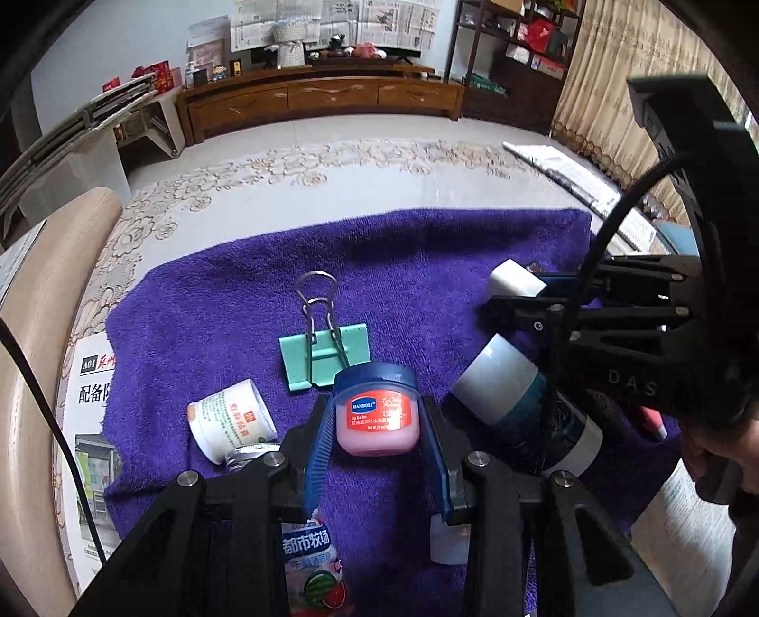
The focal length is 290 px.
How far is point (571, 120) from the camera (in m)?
1.59
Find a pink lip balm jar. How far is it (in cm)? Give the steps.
Position in the image: (375, 395)
Edge pixels: (374, 362), (380, 455)
Apparent size = √((380 - 374)² + (455 - 362)²) = 93 px
True size ≈ 3.7 cm
Distance = focal length × true size / apparent size = 290 × 3.7 / 93 = 11.5 cm
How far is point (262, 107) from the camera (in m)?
1.26
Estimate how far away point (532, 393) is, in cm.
10.6
